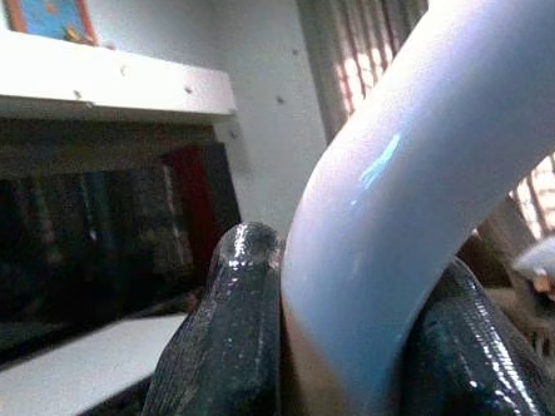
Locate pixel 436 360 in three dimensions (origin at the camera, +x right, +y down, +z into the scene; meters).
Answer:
(0.019, 0.018, 0.059)

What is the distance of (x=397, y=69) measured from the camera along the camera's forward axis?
65 millimetres

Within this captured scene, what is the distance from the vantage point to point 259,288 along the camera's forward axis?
75 mm

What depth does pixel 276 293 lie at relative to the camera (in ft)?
0.25

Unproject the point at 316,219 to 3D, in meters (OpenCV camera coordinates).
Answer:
(0.005, 0.002, 0.069)

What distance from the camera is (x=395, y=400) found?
6.7 centimetres

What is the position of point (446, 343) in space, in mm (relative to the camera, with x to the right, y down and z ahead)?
(20, 16, 59)

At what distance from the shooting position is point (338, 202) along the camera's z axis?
67 millimetres

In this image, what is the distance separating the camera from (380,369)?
0.212 feet

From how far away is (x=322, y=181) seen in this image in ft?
0.23

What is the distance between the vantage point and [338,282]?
0.213 feet

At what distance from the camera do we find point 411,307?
0.06m
